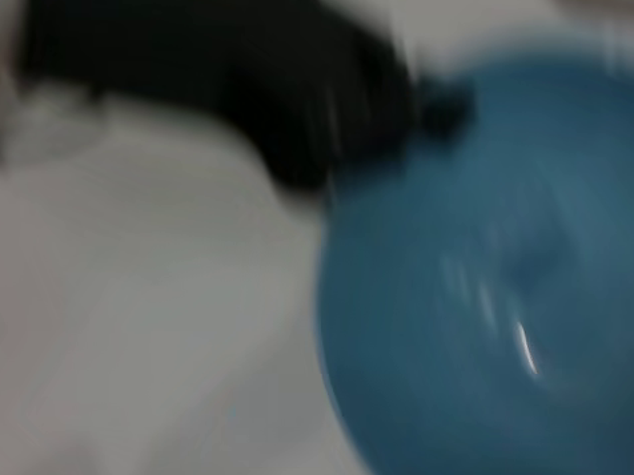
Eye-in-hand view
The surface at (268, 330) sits 43 centimeters from the camera.
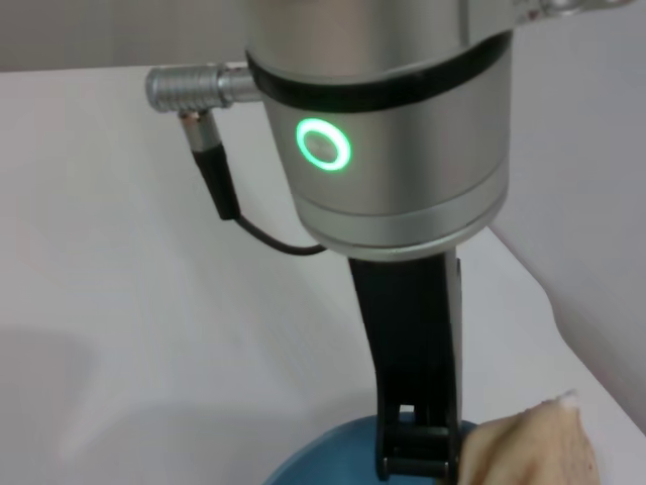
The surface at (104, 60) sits 73 centimeters from the camera.
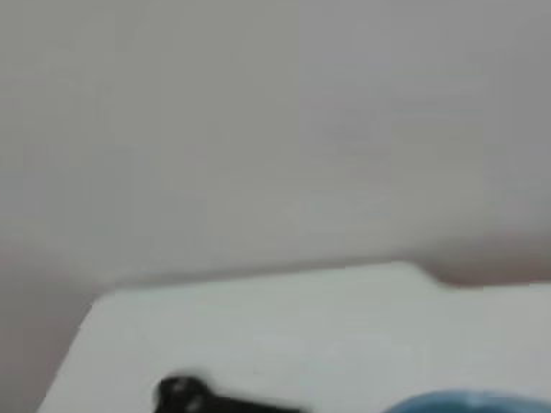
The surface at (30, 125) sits 57 centimeters from the camera.
